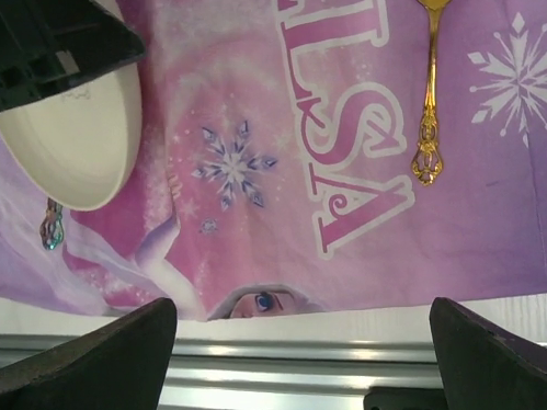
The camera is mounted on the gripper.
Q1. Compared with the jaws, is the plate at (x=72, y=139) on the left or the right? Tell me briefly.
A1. Looks like left.

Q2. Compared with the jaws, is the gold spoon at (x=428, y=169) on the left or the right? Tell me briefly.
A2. Looks like right.

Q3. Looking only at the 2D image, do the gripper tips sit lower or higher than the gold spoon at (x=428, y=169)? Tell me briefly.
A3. In the 2D image, the gripper tips appear lower than the gold spoon at (x=428, y=169).

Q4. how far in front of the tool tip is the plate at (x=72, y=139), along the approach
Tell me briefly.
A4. Looks like 22.0 cm.

